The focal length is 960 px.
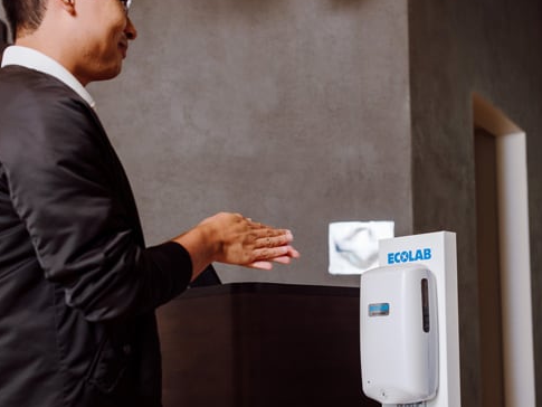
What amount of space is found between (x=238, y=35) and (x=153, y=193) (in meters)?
0.69

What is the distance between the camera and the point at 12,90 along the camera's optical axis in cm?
137

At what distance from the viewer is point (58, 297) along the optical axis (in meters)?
1.33

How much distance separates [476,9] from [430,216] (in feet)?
4.23

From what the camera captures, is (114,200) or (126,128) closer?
(114,200)

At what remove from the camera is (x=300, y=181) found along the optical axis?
3.59m

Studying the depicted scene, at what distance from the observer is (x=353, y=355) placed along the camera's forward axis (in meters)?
2.67

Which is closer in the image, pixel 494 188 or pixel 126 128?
pixel 126 128

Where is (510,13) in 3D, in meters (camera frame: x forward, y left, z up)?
(4.96, -1.24, 0.99)

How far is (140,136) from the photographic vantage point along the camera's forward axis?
379 cm

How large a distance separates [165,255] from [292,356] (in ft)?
3.85

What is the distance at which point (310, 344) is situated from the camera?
8.40ft

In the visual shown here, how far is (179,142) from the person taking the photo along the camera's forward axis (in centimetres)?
374

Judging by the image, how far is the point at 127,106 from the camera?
3818mm

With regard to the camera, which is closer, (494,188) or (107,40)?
(107,40)

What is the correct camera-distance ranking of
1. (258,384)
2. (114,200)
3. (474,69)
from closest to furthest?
1. (114,200)
2. (258,384)
3. (474,69)

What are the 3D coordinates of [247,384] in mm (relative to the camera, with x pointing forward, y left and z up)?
(2421, 58, -452)

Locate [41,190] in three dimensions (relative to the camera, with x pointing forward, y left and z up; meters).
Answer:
(1.30, 0.30, 0.02)

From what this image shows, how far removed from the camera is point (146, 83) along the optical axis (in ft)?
12.5

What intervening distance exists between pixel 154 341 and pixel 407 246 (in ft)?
3.63

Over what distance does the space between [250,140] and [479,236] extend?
1.81 m

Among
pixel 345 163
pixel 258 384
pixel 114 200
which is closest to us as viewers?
pixel 114 200

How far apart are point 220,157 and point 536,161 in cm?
224
